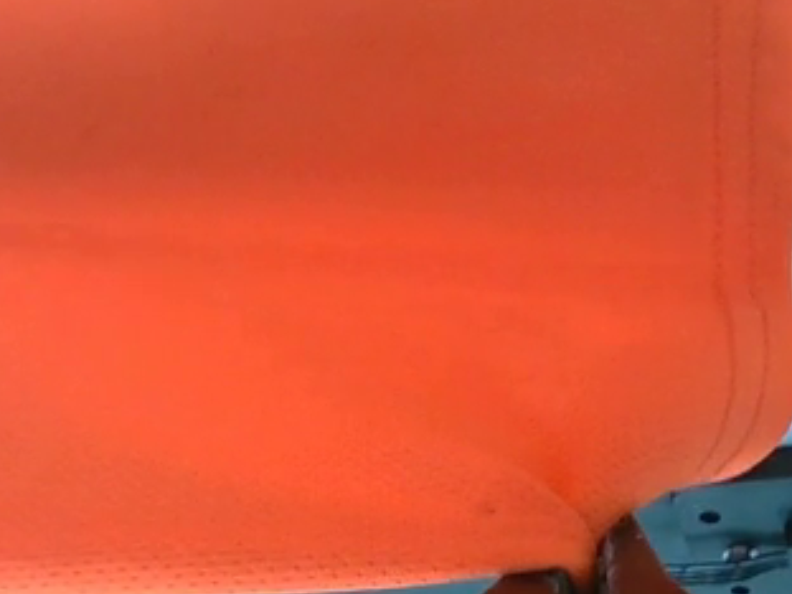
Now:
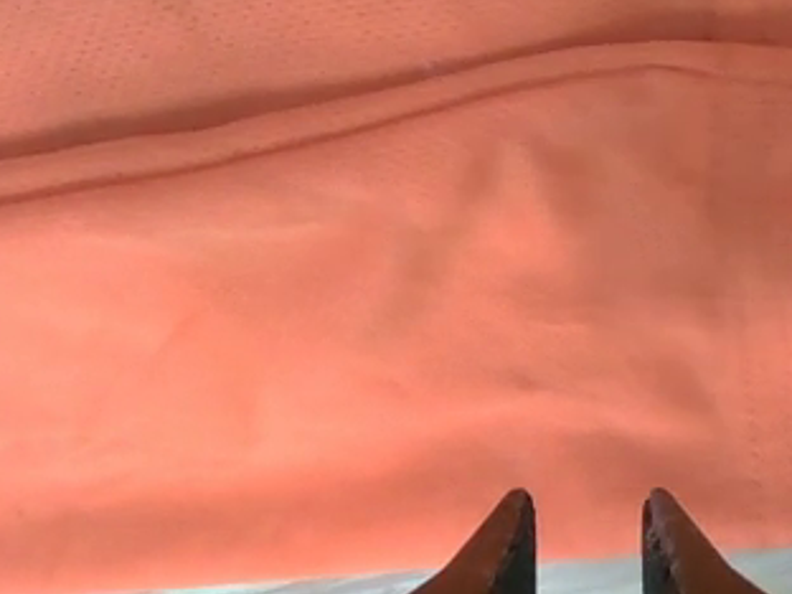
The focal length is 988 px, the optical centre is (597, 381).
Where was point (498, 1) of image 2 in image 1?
out of view
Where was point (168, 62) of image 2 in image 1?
out of view
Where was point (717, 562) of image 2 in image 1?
on the gripper
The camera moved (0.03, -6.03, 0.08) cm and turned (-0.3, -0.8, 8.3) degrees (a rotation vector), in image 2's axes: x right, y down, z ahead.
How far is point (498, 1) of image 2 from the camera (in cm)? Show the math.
In image 1: out of view, so can't triangulate
Depth by eye ~ 12.7 cm
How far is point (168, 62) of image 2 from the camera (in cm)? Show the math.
In image 1: out of view, so can't triangulate
Depth by eye ~ 13.3 cm
